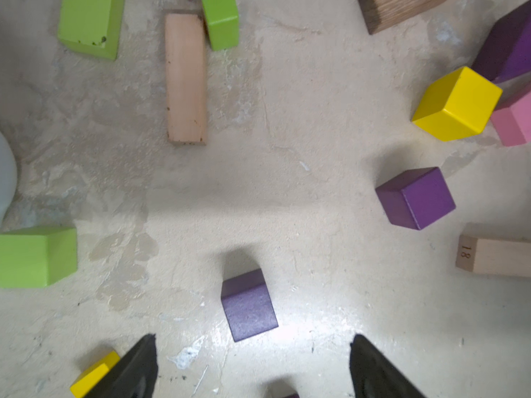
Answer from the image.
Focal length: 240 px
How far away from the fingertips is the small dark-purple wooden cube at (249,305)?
Measured at the fingertips, my distance to the small dark-purple wooden cube at (249,305) is 5.7 cm.
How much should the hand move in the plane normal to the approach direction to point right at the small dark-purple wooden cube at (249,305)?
To line the gripper up with the small dark-purple wooden cube at (249,305) in its own frame, it should move 0.4 cm to the left and 3.2 cm down.
